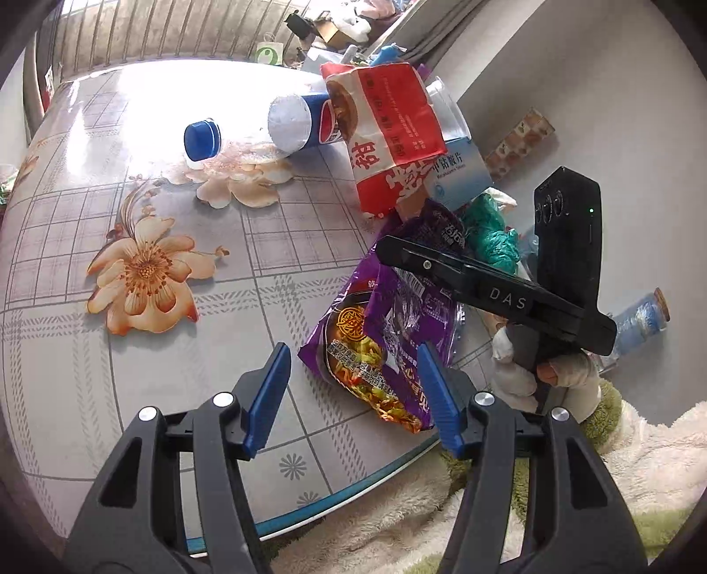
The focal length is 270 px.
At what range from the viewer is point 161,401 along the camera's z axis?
0.11 meters

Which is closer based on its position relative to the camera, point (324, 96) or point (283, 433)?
point (283, 433)

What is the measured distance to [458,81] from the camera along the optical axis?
1.10 m

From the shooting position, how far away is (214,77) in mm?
285

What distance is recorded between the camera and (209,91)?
0.26m

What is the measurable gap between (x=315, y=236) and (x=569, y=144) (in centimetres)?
185.5

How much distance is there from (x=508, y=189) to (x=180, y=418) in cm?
199.8

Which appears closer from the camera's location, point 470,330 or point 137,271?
point 137,271

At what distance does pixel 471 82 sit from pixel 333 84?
135.6cm

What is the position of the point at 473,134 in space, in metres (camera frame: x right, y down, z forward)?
(0.753, -0.926, 1.430)

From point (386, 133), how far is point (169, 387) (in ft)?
0.81

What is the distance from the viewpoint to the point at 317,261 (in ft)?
0.67

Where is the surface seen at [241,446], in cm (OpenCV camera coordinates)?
(-3.2, 4.7, 6.1)

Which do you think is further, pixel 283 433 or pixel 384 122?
pixel 384 122

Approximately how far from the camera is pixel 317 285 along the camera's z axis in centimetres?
19.4

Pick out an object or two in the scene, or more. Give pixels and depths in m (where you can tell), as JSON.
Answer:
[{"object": "flowered table", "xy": [132, 353], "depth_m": 0.110}, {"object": "red-and-white paper bag", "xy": [389, 132], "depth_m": 0.211}, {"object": "crumpled purple noodle packet", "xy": [384, 348]}, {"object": "blue cap", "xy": [201, 141], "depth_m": 0.114}]

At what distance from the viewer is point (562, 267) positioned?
12.2 centimetres

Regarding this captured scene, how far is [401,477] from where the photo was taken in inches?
5.64
